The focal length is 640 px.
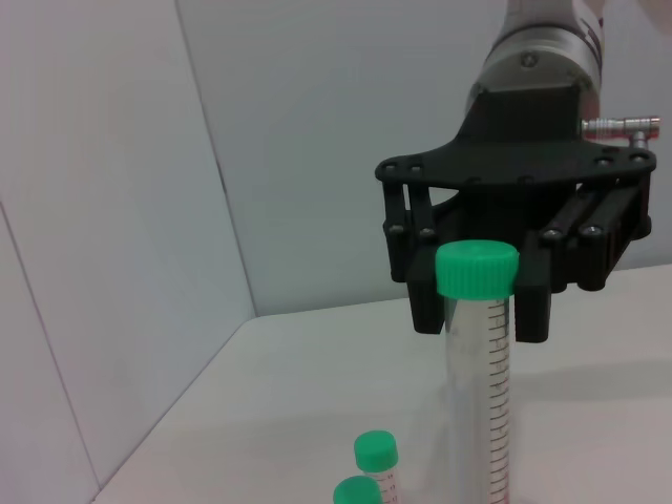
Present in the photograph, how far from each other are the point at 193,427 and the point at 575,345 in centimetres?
37.8

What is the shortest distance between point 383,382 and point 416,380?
0.032m

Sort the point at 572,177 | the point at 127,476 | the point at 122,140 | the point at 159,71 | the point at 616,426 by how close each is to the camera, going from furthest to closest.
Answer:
the point at 159,71 > the point at 122,140 > the point at 127,476 > the point at 616,426 > the point at 572,177

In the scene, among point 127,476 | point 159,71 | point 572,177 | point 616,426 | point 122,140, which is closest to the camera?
point 572,177

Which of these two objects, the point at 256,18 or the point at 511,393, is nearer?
the point at 511,393

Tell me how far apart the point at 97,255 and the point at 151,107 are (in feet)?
0.682

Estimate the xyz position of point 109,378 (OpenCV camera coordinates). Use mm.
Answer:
(-196, 111, 578)

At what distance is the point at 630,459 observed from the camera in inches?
17.58

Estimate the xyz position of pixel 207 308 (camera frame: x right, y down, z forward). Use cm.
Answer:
(-14.8, 6.5, 77.7)

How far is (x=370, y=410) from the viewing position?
58.3cm

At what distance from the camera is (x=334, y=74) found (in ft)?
2.595

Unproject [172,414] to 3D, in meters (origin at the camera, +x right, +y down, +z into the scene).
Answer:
(-0.159, 0.162, 0.654)

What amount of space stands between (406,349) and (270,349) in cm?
17.5

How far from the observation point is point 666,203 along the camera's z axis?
2.575 feet

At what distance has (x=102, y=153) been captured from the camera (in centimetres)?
61.0

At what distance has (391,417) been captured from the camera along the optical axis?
56.5cm

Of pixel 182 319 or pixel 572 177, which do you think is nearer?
pixel 572 177

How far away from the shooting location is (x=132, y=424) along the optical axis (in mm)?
603

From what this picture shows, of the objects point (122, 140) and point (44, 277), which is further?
point (122, 140)

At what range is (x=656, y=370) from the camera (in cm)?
55.5

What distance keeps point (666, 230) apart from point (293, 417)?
52.2 centimetres

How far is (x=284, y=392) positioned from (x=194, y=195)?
0.275 metres

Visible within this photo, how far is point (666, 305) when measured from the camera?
0.680 meters
